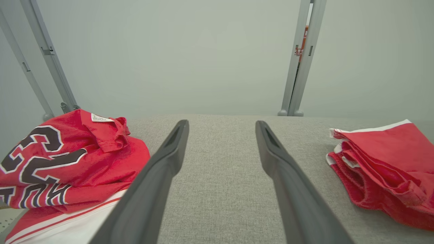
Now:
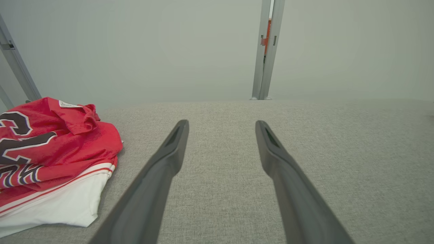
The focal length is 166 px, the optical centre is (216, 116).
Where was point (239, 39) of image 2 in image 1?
[272, 48]
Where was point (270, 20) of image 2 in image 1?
[307, 27]
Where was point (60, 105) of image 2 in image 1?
[92, 119]
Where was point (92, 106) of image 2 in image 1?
[123, 119]
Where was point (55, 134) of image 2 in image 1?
[86, 151]
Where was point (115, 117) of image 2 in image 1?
[143, 129]
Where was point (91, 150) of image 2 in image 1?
[120, 171]
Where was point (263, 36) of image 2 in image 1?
[298, 46]
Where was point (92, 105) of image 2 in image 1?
[123, 119]
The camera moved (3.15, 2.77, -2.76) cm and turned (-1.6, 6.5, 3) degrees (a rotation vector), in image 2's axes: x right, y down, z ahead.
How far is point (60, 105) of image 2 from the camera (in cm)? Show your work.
Same point in image 1: (92, 119)
Lens distortion: too large to triangulate
Depth ≈ 26.2 cm
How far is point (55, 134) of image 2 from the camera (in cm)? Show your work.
Same point in image 1: (86, 151)
Lens distortion: too large to triangulate
Depth ≈ 23.2 cm
